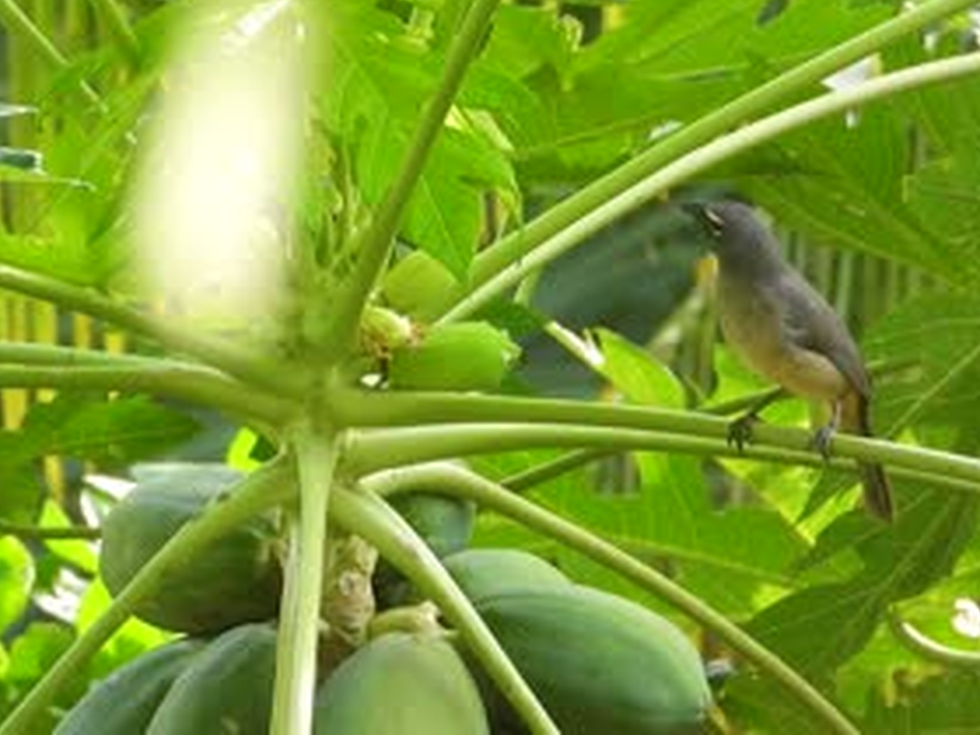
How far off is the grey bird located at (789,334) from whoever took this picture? Seen from the camera, the grey bird located at (789,334) lies at a depth of 7.5ft.
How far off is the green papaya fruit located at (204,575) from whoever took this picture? Seen from the camera, the green papaya fruit located at (204,575) lies at a depth of 6.5ft.
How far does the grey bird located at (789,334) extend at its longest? At full length, the grey bird located at (789,334) measures close to 0.7ft.
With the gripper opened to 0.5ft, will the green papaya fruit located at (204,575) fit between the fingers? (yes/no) yes
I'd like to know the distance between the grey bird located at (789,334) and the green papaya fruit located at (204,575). The grey bird located at (789,334) and the green papaya fruit located at (204,575) are 1.6ft apart.
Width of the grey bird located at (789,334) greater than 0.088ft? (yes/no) yes
